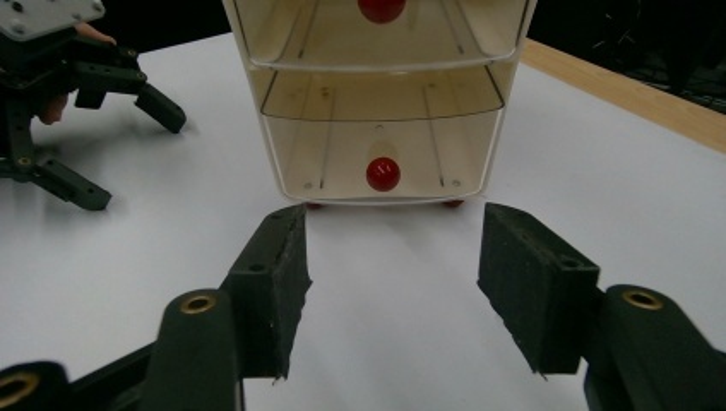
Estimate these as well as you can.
[INFO] 3D dist the bottom drawer at pixel column 382, row 160 to the spot at pixel column 351, row 387: 11.3 cm
[INFO] range to the spot at pixel column 50, row 131: 32.7 cm
